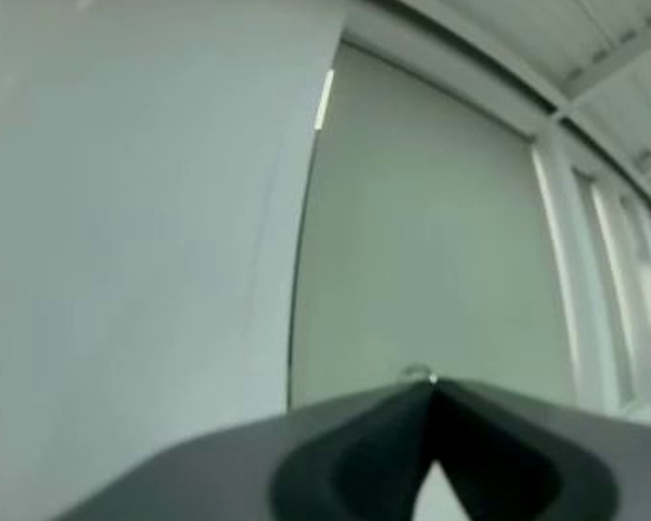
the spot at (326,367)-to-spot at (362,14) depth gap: 28.8 cm
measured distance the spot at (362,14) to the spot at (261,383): 159.2 cm
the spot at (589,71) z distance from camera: 117.0 cm
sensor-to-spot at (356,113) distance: 117.6 cm
